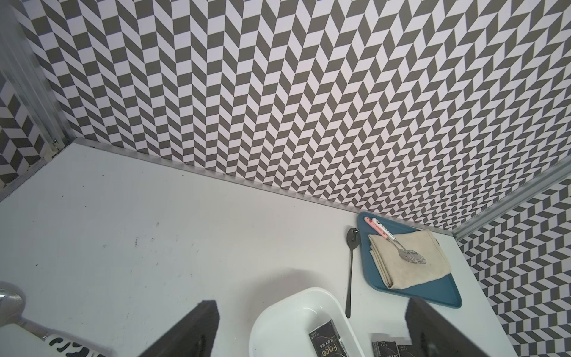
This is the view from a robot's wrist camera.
Find the depth of the box at pixel (277, 312). Tell me briefly. Answer: Depth: 13.6 inches.
Next, the distance between the box at pixel (277, 312) and pixel (491, 264). Tell me briefly. Answer: 30.2 inches or so.
Report the point-to-point distance between pixel (492, 285) and pixel (170, 237). Answer in a sentence. Answer: It comes to 37.9 inches.
How far apart are pixel (296, 96) and pixel (61, 14) in real space, point to point? Answer in a sentence. Answer: They're about 14.8 inches apart.
